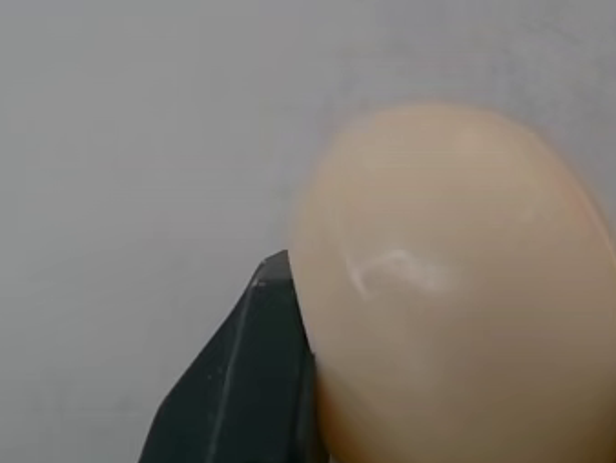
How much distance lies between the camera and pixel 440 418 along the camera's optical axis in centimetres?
6.4

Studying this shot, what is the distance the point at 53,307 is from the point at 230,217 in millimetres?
29

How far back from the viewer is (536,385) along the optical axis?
63 millimetres

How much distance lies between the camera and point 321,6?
0.468 feet

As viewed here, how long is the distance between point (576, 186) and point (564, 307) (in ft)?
0.053

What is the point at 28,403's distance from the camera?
0.099m

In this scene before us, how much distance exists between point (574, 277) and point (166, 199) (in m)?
0.071

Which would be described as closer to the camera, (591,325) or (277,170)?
(591,325)

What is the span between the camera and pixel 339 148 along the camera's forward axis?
0.080 m

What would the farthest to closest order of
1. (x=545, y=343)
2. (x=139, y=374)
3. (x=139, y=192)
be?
1. (x=139, y=192)
2. (x=139, y=374)
3. (x=545, y=343)

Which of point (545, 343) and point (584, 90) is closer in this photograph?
point (545, 343)

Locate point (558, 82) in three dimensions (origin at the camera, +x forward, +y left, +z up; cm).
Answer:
(12.7, -4.6, 2.7)

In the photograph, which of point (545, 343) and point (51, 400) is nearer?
point (545, 343)

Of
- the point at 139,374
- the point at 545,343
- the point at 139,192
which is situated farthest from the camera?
the point at 139,192

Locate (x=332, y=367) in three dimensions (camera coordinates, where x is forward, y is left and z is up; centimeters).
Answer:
(6.9, -0.2, -1.3)

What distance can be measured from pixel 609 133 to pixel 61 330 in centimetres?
9.3

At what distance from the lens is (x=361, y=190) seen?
73mm

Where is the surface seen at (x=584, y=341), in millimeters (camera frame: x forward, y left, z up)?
(64, -25, -10)

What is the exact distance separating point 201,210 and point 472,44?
6.1 centimetres

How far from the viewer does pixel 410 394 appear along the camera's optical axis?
65 millimetres

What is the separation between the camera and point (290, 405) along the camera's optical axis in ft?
0.210

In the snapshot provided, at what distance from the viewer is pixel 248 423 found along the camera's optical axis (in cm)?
6.3
